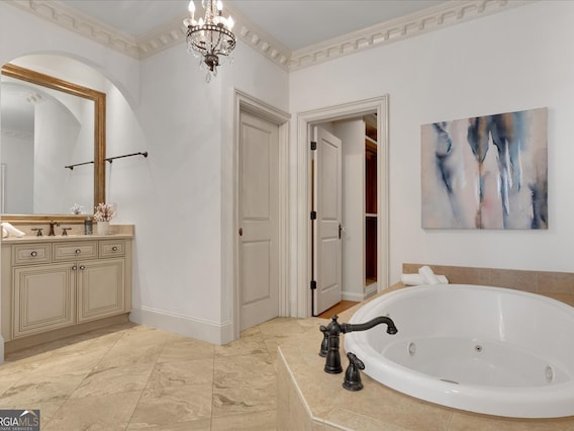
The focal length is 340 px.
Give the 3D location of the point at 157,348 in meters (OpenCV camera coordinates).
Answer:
(-0.98, 1.01, 2.61)

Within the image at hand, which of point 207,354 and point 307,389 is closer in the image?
point 307,389

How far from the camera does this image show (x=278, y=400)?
1342 mm

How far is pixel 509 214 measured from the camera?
2.31 m

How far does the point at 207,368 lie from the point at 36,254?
5.33ft

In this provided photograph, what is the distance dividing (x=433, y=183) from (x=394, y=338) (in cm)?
132

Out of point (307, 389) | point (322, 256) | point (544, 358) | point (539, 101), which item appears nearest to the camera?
point (307, 389)

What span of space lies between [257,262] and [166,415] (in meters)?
1.60

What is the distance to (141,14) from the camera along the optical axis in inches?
110

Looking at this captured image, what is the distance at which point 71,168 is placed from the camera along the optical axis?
3.48 meters

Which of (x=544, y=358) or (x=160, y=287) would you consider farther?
(x=160, y=287)

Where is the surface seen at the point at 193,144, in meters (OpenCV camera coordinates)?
(-0.78, -0.60, 2.88)

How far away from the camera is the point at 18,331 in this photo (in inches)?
100

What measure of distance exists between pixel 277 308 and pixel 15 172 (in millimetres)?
2593

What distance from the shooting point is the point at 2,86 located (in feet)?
9.62

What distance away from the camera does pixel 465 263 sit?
2499mm

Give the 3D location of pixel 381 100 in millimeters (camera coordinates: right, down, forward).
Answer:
(814, -985, 2882)

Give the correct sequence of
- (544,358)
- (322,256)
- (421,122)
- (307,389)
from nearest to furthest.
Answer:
(307,389) → (544,358) → (421,122) → (322,256)

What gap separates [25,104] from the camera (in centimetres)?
310

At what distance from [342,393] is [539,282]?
1.97 meters

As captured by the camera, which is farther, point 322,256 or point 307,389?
point 322,256

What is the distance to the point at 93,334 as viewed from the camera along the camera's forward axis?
297cm

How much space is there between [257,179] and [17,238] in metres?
1.93
